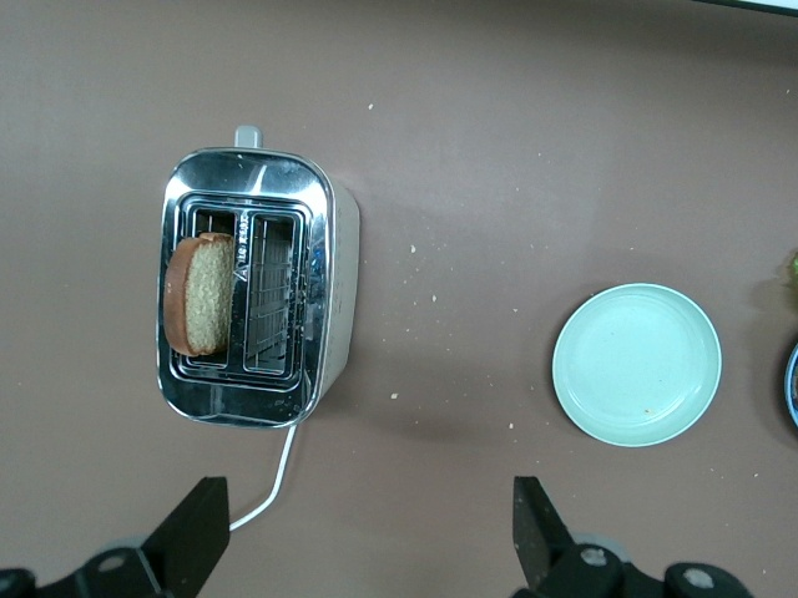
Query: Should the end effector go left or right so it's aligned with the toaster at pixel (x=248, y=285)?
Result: Left
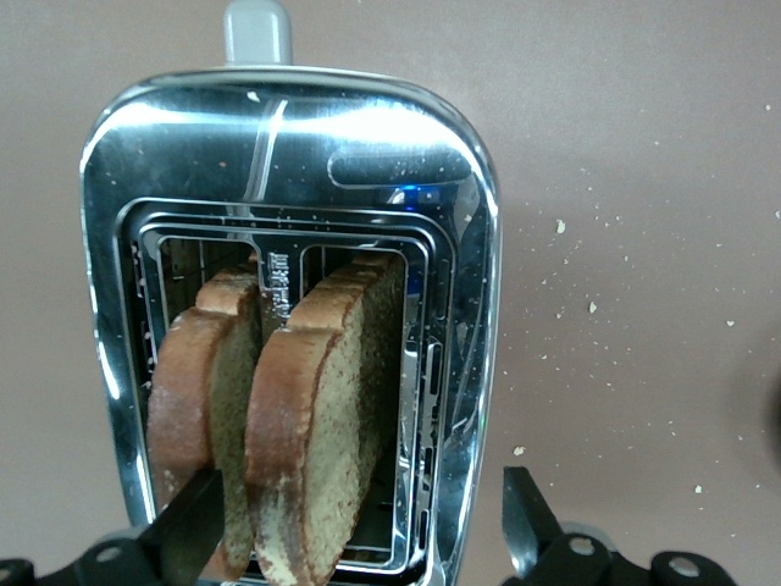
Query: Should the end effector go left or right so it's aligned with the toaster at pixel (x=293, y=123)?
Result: Left
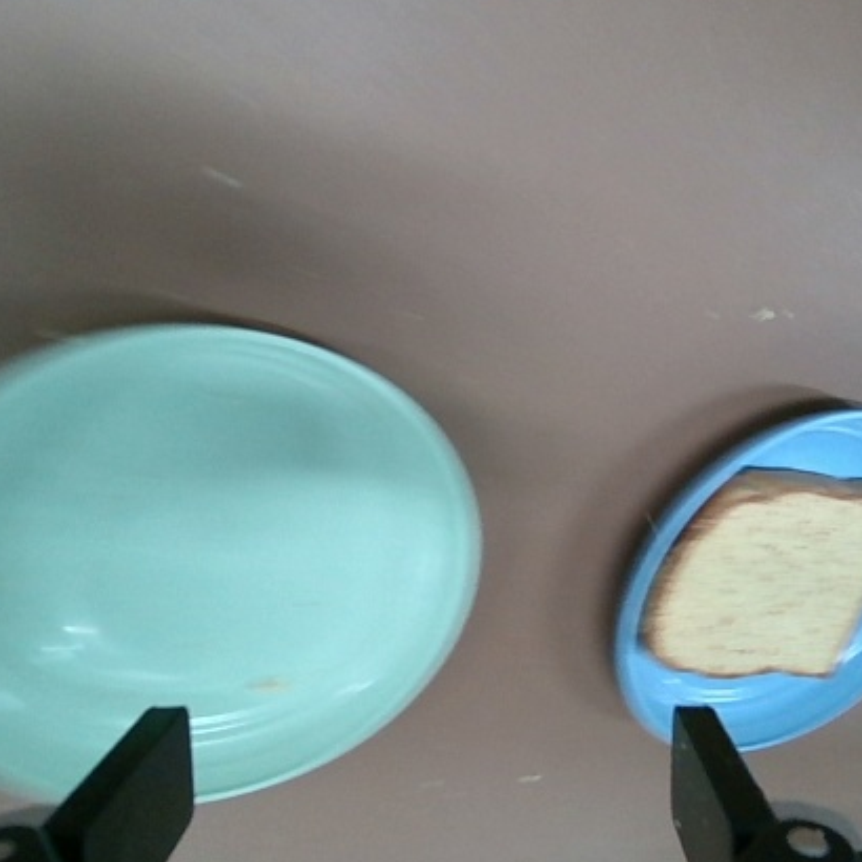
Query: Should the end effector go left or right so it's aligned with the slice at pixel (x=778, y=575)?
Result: Right
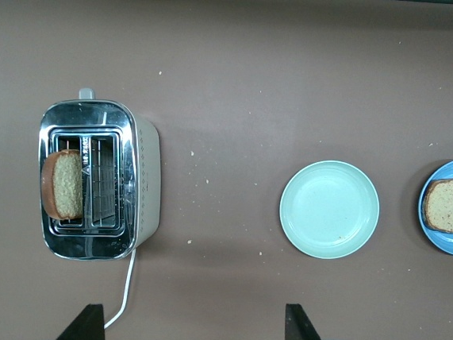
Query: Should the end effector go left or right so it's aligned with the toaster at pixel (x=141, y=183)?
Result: Left
